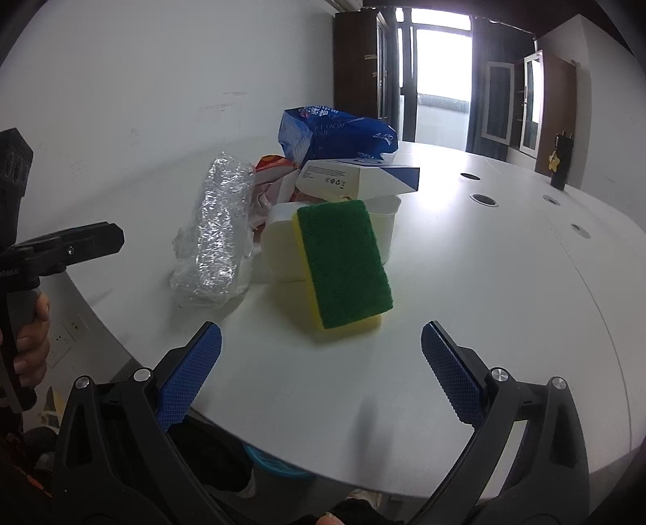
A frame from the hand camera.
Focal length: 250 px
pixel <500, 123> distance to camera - 2.06 metres.
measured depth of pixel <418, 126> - 2.87 metres.
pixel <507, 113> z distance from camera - 1.91 metres.
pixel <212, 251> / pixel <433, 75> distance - 3.60 metres.
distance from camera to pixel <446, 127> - 2.70 metres.
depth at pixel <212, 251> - 0.17 metres.
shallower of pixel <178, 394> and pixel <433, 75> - Pixel <178, 394>.
